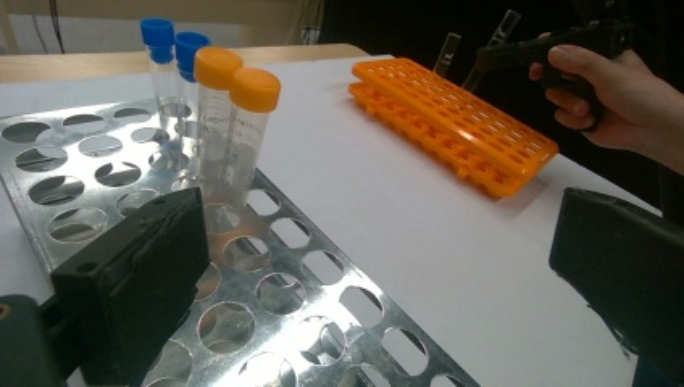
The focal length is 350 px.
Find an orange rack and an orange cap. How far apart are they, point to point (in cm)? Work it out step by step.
Orange rack: pixel (487, 147), depth ≈ 35.3 cm
Orange cap: pixel (255, 84), depth ≈ 14.4 cm
Difference across the image ≈ 18.3 cm
Depth difference = 35.3 - 14.4 = 20.9 cm
Straight-line distance = sqrt(difference across the image^2 + depth difference^2) = sqrt(18.3^2 + 20.9^2) = 27.8 cm
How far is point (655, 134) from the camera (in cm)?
34.3
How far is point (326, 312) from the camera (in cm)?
13.7
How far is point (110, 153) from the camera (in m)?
0.169
